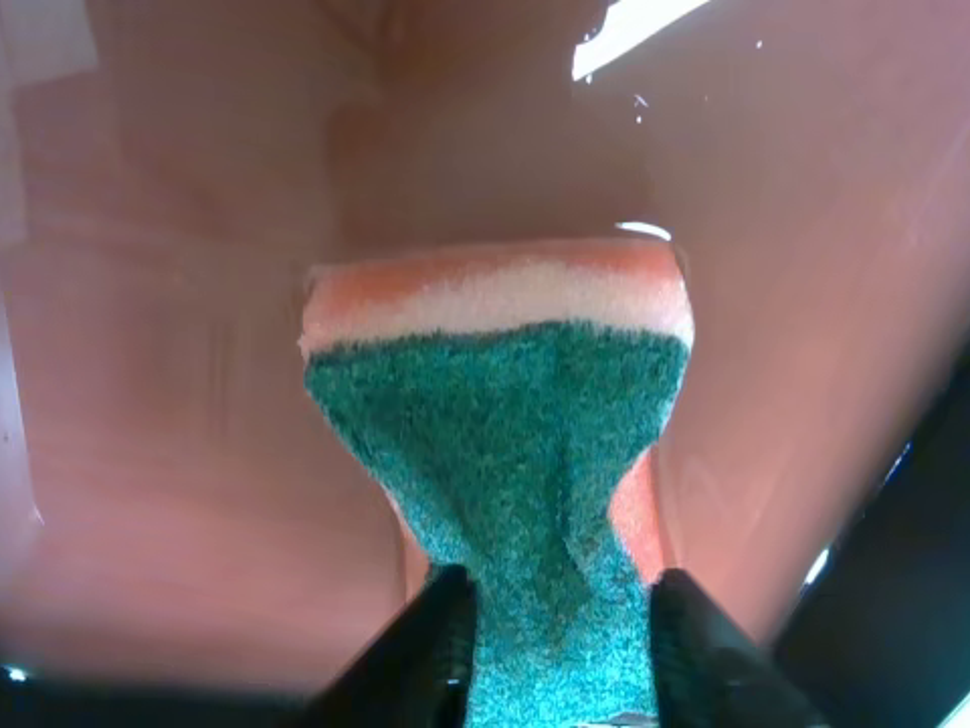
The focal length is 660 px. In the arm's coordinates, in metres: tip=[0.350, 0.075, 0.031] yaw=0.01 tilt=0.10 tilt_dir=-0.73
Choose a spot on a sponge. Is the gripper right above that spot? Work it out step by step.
Sponge: pixel (496, 354)
Going straight down, the gripper lands at: (555, 558)
Error right in the picture ≈ -0.008 m
Error up in the picture ≈ 0.035 m
Picture right, in the arm's axes = (cos(yaw), sin(yaw)) = (cos(0.01), sin(0.01)) = (1.000, 0.010)
Picture up, in the arm's axes = (-sin(yaw), cos(yaw)) = (-0.010, 1.000)
Move = error right * picture right + error up * picture up = -0.008 * (1.000, 0.010) + 0.035 * (-0.010, 1.000) = (-0.008, 0.035) m
Target = tip + move = (0.350, 0.075) + (-0.008, 0.035) = (0.342, 0.110) m
Distance to move = sqrt((-0.008)^2 + 0.035^2) = 0.036 m
Lined up (within 0.02 m)? 0.036 >= 0.02, so no
